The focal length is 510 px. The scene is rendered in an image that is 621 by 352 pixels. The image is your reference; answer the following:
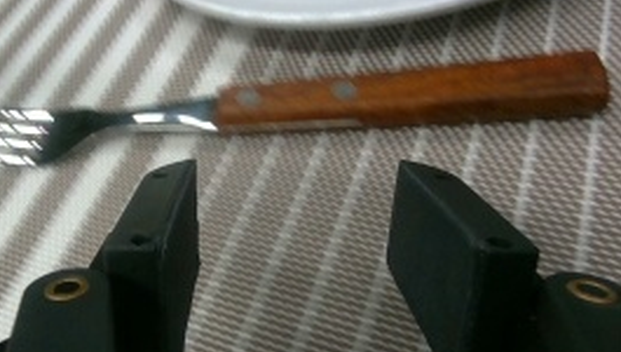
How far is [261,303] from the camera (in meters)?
0.120

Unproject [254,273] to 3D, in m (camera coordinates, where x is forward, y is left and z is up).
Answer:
(0.125, 0.014, -0.024)

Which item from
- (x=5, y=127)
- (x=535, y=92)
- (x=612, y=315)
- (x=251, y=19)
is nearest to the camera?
(x=612, y=315)

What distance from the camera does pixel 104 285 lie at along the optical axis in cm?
6.5

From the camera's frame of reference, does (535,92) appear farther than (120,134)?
No

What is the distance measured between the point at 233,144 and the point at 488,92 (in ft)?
0.227

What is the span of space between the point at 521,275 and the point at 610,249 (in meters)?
0.054

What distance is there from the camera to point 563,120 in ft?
0.439

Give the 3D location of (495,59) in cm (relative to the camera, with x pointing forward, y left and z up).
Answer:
(13.5, -4.6, 2.9)

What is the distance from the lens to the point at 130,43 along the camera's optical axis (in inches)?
7.28

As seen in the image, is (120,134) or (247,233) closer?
(247,233)

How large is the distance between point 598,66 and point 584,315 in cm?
8.3

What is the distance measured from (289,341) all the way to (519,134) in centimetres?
7.6

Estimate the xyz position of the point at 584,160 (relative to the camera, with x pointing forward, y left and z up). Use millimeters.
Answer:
(127, -63, 4)

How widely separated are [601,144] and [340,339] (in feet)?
0.251

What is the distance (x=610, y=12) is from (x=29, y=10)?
21.8 cm

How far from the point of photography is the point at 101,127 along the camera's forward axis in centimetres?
15.9

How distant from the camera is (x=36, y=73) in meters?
0.187

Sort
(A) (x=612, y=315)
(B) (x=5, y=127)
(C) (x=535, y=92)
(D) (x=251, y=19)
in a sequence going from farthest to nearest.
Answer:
(B) (x=5, y=127) → (D) (x=251, y=19) → (C) (x=535, y=92) → (A) (x=612, y=315)

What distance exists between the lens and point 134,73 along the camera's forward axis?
17.5cm

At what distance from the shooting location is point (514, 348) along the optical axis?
0.076 meters

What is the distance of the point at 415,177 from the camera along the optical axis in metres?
0.092

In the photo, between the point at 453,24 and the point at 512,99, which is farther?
the point at 453,24
